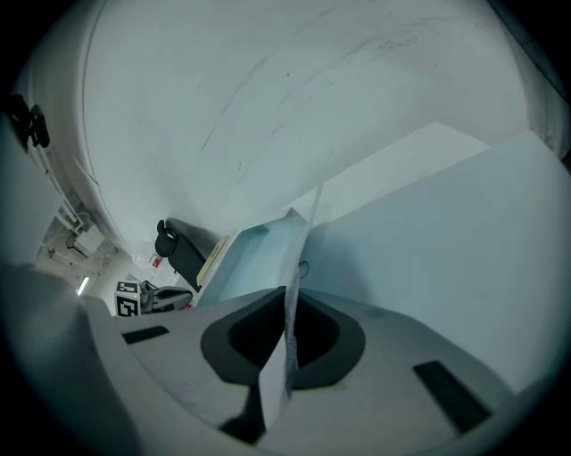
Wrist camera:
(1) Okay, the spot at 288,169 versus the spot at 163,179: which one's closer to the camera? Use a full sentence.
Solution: Of the spot at 288,169 and the spot at 163,179, the shallower in depth is the spot at 288,169.
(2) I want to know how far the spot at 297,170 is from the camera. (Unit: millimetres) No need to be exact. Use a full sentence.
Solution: Looking through the camera, the spot at 297,170 is about 367 mm away.
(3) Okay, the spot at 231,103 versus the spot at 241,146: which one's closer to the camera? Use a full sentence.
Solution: Measured from the camera, the closer of the spot at 231,103 and the spot at 241,146 is the spot at 231,103.
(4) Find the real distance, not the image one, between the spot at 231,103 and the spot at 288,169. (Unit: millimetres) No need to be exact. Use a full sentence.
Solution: The 3D distance between the spot at 231,103 and the spot at 288,169 comes to 237 mm.
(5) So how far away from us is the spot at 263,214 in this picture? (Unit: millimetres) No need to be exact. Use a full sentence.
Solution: The spot at 263,214 is at a depth of 516 mm.
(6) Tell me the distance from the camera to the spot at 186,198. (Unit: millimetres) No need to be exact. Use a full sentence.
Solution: From where the picture was taken, the spot at 186,198 is about 535 mm away.
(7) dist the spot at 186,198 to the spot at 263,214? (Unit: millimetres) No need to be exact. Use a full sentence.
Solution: The vector from the spot at 186,198 to the spot at 263,214 has a length of 387 mm.
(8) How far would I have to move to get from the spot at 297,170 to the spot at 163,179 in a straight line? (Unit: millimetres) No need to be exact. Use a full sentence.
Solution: As the crow flies, the spot at 297,170 to the spot at 163,179 is 598 mm.
